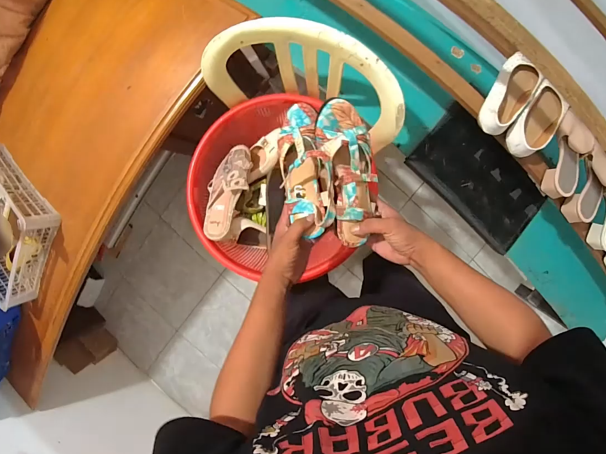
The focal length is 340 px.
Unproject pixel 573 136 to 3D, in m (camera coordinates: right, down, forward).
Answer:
(0.544, -0.187, 0.510)

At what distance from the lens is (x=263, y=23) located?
55.3 cm

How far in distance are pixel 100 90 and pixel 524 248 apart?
1.160 metres

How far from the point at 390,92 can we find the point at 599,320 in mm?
937

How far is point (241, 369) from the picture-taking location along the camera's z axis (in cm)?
43.4

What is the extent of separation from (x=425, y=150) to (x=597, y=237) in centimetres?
57.0

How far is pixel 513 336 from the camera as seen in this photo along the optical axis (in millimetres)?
367

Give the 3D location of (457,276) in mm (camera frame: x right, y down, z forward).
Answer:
(219, 71, 446)

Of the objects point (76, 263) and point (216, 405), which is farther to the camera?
point (76, 263)

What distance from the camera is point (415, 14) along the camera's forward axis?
29.36 inches

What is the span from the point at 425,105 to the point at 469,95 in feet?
0.637

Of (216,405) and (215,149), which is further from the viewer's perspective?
(215,149)

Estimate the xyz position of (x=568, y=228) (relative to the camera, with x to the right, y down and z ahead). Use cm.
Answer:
(72.9, 0.1, 72.8)

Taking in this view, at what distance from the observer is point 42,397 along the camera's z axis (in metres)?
0.930

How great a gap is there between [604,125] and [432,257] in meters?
0.340

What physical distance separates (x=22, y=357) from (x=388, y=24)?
1.456 metres

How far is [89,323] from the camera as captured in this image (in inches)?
61.09

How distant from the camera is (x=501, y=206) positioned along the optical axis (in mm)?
960

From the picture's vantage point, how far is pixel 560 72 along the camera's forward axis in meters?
0.324

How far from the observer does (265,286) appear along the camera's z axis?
0.508 metres
